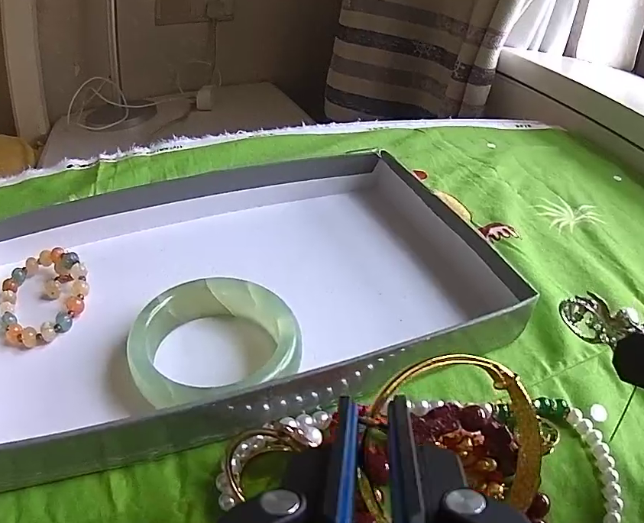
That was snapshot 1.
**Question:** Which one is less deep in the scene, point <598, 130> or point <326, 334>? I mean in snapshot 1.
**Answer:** Point <326, 334>.

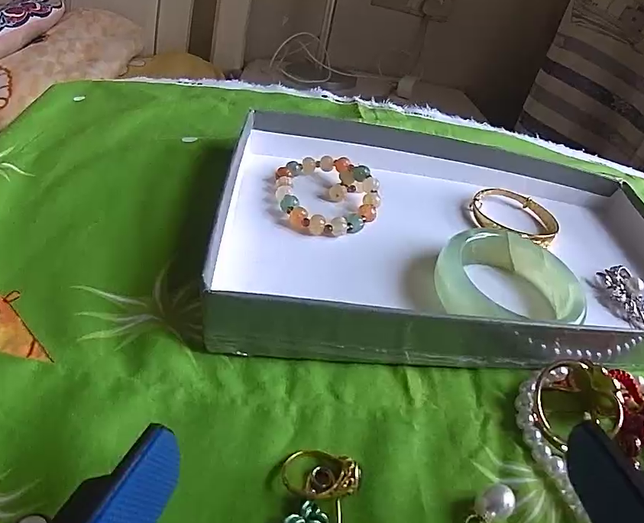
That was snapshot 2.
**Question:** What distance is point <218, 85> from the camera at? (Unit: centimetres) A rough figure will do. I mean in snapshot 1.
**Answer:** Around 101 centimetres.

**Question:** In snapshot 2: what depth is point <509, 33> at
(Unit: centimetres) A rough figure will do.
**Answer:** Around 96 centimetres.

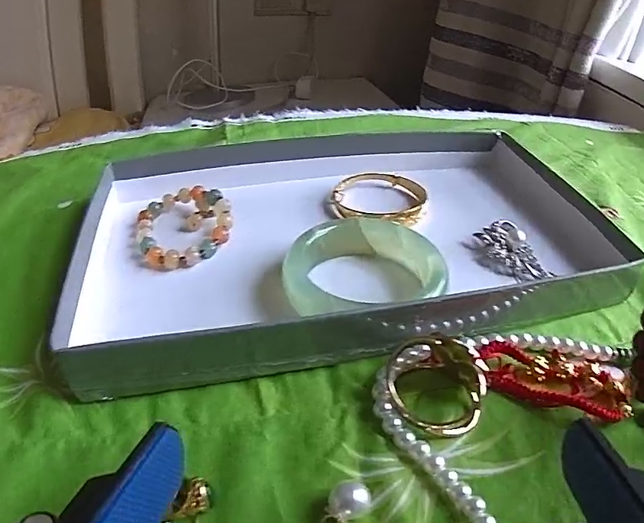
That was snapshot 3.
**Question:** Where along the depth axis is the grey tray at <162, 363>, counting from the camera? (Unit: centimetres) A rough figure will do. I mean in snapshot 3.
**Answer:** Around 17 centimetres.

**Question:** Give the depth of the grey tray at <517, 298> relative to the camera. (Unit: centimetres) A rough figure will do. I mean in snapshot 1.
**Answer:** Around 23 centimetres.

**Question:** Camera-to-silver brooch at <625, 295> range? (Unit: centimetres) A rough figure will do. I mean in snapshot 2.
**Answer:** Around 23 centimetres.

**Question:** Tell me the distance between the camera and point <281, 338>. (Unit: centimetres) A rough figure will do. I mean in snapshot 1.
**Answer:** Around 20 centimetres.

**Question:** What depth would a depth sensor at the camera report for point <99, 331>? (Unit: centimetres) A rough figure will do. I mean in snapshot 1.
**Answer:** Around 22 centimetres.

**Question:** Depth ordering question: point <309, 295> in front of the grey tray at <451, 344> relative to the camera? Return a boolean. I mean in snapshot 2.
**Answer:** False

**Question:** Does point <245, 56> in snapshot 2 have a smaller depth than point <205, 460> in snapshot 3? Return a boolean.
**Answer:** False

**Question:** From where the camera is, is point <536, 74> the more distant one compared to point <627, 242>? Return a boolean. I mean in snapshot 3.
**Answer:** True

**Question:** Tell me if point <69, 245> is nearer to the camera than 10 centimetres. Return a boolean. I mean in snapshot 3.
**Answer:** False

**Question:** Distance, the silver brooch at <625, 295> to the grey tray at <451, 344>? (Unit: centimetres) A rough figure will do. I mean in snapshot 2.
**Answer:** Around 14 centimetres.

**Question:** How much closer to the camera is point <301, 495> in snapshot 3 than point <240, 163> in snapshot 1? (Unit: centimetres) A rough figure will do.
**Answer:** 22 centimetres.

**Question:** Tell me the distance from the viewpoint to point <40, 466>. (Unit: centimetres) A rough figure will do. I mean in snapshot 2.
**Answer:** Around 12 centimetres.

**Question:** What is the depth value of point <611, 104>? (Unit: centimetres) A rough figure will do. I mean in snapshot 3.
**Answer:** Around 58 centimetres.

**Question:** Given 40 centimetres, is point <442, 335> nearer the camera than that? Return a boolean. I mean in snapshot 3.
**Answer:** True

